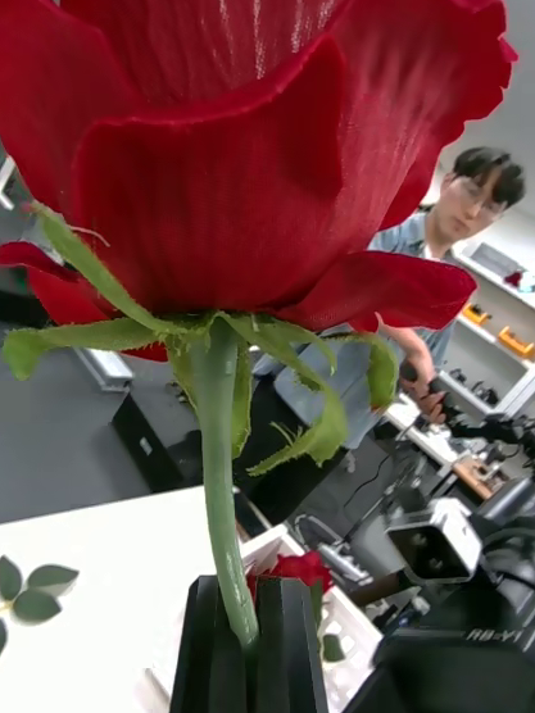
Of the spot at pixel (81, 467) and the spot at pixel (424, 693), the one nearer the lens is the spot at pixel (424, 693).
Comparing the spot at pixel (512, 496) and the spot at pixel (110, 463), the more distant object is the spot at pixel (110, 463).
The spot at pixel (424, 693) lies at a distance from the spot at pixel (131, 484) of about 1.97 m.
The spot at pixel (143, 476) sits 2.20 m from the camera.
As the crow flies, the spot at pixel (512, 496) to the spot at pixel (110, 463) is 1.97 m.
The distance between the lens and the spot at pixel (131, 484) is 2.12 m.
